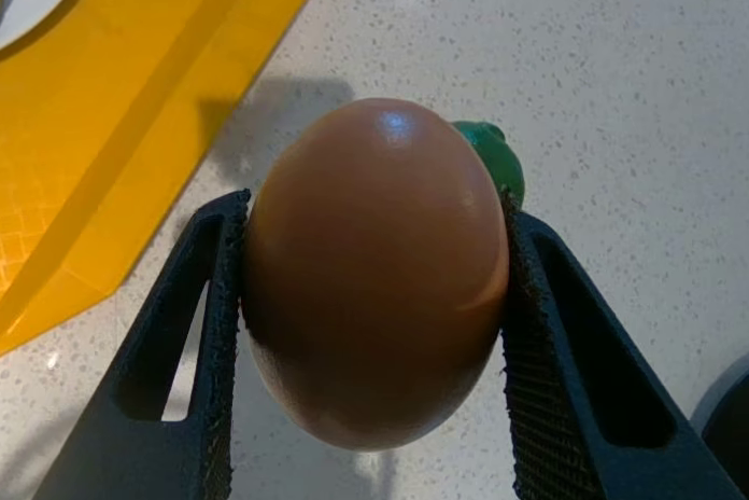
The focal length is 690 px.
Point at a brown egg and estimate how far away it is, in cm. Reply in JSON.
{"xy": [375, 241], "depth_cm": 9.4}
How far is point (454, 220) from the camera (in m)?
0.096
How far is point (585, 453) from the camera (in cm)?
7.6
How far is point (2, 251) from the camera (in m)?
0.302
